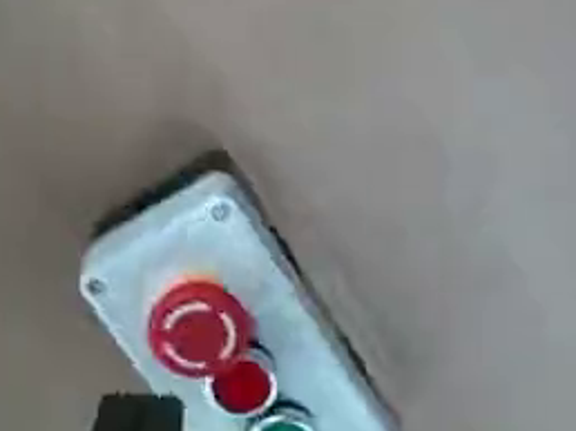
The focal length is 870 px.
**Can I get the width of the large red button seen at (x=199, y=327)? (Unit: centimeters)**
About 3.7 centimeters.

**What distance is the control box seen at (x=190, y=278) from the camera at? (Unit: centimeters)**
About 33.6 centimeters from the camera.

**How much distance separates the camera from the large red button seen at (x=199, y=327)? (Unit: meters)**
Maybe 0.328 meters.

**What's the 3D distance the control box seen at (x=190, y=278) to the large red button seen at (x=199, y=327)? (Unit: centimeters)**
Somewhere around 2.0 centimeters.

